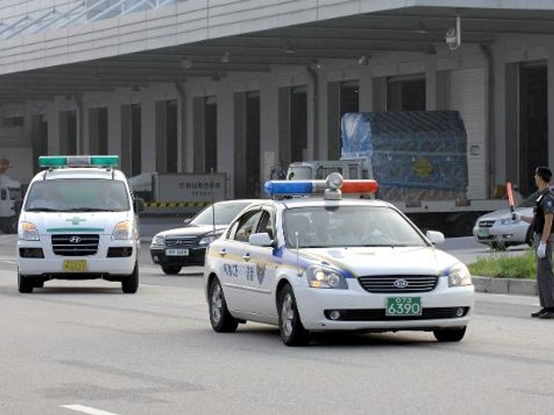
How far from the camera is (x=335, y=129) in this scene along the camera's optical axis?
5667cm

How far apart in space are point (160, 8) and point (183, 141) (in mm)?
16943

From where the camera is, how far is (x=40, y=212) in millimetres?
26358

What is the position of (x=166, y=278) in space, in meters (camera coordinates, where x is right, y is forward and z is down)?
(-2.08, 32.15, 1.34)

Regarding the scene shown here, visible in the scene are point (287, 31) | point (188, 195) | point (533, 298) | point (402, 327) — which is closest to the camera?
point (402, 327)

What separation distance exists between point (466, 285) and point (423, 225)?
26750 millimetres

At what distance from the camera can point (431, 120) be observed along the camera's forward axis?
146 feet

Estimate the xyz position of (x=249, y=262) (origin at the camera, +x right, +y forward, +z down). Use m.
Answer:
(-0.28, 17.28, 0.56)

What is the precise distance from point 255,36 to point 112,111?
26.3 m

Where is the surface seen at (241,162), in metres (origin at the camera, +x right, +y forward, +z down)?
(-1.33, 63.18, -1.67)

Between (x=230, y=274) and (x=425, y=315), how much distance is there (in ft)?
9.27

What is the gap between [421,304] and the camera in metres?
15.6

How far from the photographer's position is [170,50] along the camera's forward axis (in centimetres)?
5239

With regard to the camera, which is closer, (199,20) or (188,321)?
(188,321)

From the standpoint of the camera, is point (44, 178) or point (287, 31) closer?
point (44, 178)

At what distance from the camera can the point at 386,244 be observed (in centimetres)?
1668

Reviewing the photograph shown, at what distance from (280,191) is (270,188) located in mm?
112

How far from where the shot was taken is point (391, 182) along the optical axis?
42.9m

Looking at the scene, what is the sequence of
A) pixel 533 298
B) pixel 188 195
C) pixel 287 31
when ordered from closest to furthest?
pixel 533 298, pixel 287 31, pixel 188 195

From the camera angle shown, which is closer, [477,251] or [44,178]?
[44,178]

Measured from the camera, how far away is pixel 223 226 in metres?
32.7

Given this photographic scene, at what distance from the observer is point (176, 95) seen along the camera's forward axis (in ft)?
221

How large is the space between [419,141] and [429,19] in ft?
10.3
